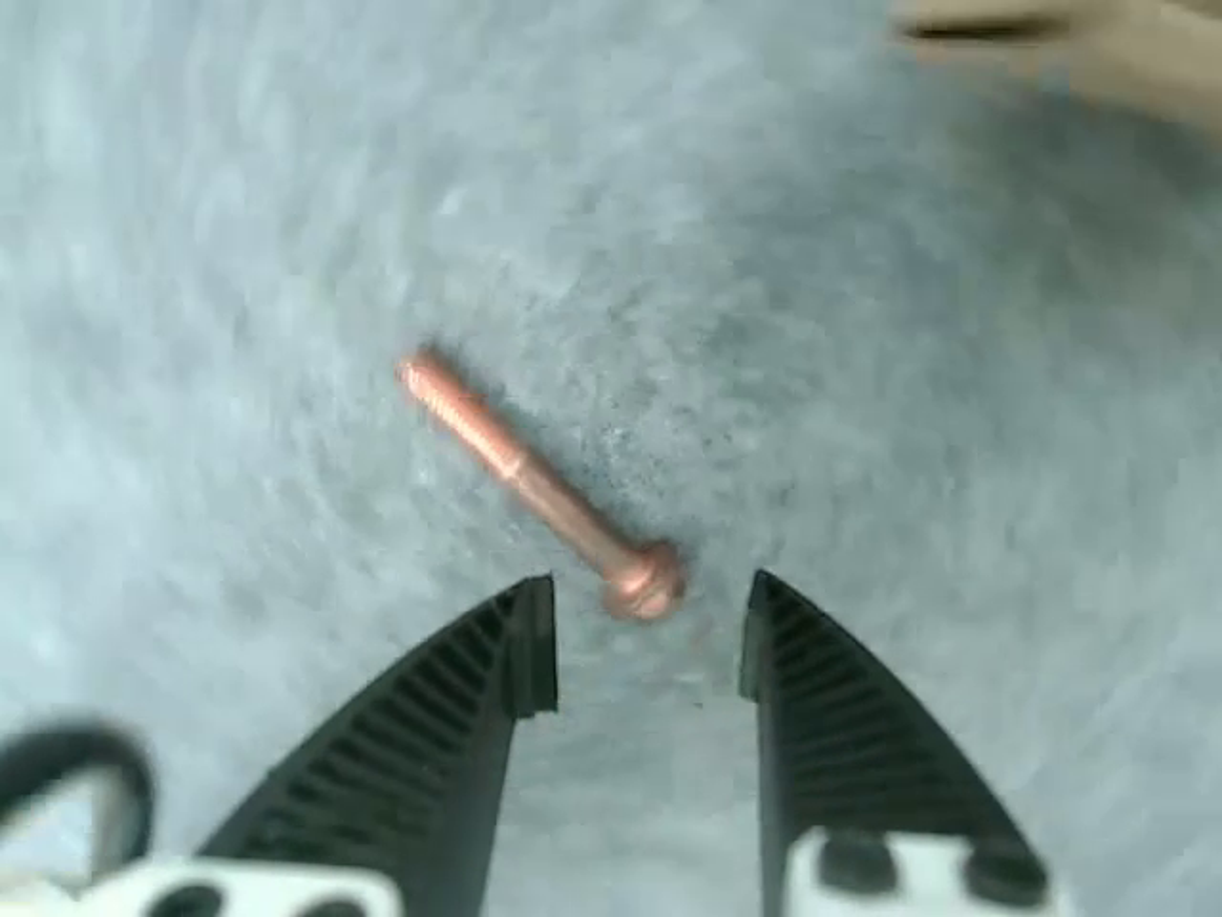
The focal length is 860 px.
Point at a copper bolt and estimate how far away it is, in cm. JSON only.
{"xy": [545, 488], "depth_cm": 18.4}
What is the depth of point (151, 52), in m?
0.149
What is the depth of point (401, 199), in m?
0.160
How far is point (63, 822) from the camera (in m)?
0.230
